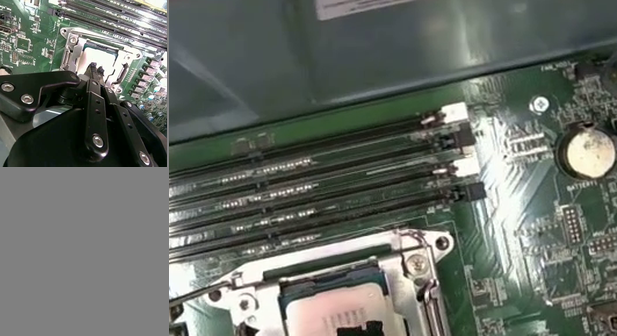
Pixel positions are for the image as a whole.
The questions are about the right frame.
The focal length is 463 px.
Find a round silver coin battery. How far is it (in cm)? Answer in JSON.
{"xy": [587, 154], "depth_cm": 18.3}
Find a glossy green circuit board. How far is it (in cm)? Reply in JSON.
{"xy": [570, 255], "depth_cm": 18.9}
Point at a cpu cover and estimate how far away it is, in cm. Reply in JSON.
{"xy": [424, 289], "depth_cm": 18.2}
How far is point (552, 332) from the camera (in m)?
0.188
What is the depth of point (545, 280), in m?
0.188
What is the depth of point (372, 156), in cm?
18.6
